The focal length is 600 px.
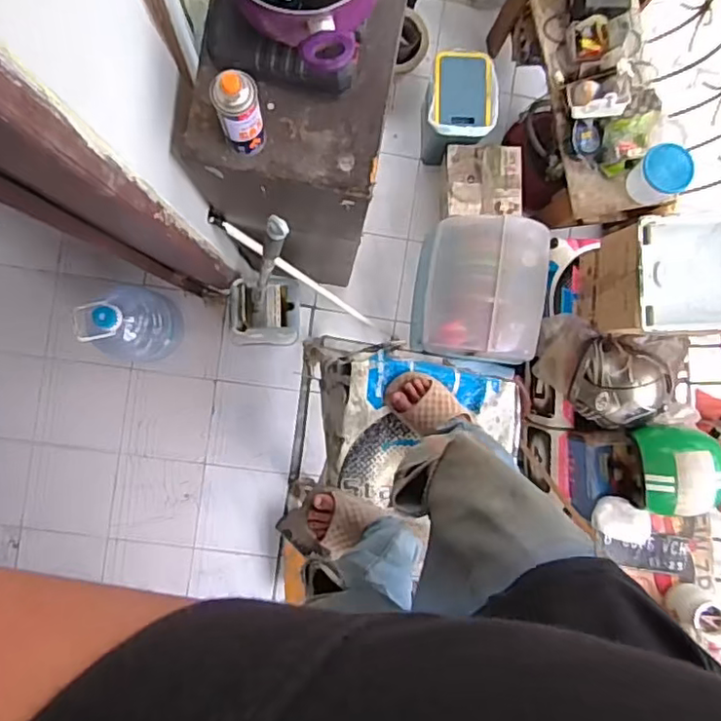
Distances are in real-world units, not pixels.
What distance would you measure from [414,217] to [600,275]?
2.330ft

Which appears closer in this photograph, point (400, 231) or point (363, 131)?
point (363, 131)

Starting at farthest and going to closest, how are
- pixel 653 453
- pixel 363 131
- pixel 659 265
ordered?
pixel 653 453
pixel 659 265
pixel 363 131

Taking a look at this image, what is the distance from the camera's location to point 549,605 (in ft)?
1.66

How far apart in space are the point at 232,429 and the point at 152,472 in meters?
0.31

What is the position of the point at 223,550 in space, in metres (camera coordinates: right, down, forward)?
(-0.469, 0.650, 2.071)

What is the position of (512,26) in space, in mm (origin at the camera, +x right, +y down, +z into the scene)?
(506, -1116, 2019)

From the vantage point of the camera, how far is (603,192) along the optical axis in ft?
5.98

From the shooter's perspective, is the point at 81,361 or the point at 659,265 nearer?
the point at 659,265

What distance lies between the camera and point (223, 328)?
2.05 meters

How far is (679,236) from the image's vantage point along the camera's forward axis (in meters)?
1.44

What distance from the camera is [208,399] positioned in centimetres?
207.4

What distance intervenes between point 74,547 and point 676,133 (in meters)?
2.32

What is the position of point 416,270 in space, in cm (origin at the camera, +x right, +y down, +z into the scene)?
(20.1, -32.3, 216.2)

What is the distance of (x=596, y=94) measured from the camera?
1.73 meters

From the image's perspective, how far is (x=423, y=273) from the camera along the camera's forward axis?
2.14 m

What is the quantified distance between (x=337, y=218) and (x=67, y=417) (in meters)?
1.14

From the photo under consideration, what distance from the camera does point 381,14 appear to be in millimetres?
1054

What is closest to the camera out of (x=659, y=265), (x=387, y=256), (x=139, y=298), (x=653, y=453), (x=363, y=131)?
(x=363, y=131)

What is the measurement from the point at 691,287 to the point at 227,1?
118.9 centimetres

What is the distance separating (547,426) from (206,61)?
1446 mm

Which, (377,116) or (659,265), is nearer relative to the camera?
(377,116)

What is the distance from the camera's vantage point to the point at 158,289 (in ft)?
6.92
